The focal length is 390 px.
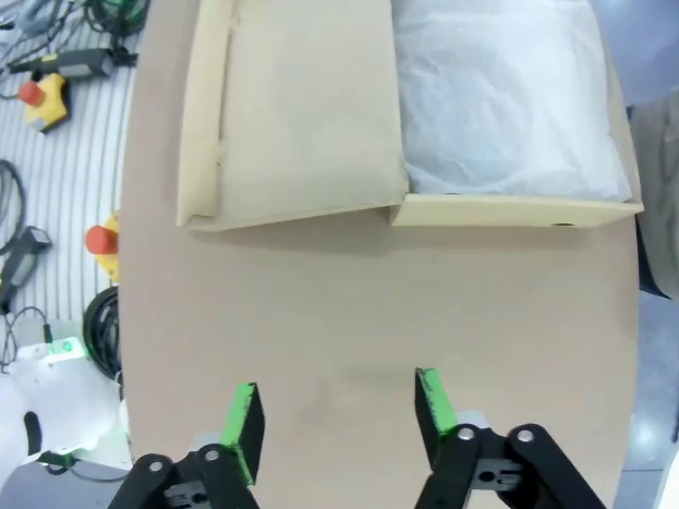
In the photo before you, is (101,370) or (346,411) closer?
(346,411)

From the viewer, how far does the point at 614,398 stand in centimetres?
36.0

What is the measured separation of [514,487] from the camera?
86 millimetres

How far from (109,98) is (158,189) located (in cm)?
32.6

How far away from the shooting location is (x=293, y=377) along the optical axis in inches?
14.97

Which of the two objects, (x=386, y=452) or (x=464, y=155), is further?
(x=386, y=452)

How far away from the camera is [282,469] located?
373 mm

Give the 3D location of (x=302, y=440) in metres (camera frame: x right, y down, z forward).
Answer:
(-0.038, 0.191, 0.374)

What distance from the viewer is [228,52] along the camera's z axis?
0.41 metres

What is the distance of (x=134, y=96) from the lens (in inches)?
16.36

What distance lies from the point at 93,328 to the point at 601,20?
2.29m

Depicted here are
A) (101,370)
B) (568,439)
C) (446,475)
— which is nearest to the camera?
(446,475)

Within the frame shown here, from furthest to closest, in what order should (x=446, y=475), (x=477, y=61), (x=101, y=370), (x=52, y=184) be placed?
(x=52, y=184), (x=101, y=370), (x=477, y=61), (x=446, y=475)

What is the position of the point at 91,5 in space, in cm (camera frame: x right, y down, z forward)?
(-46.8, -47.5, 53.4)

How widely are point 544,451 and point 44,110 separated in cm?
77.8

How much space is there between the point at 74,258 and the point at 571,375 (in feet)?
2.37

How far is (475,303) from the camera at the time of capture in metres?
0.38

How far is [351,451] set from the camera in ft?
1.22

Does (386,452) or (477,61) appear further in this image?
(386,452)

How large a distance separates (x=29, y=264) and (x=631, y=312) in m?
0.89

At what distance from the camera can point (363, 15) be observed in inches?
11.50

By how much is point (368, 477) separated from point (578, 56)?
454 mm

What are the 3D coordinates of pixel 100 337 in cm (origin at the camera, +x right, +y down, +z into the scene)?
(-35.0, 11.9, 49.9)
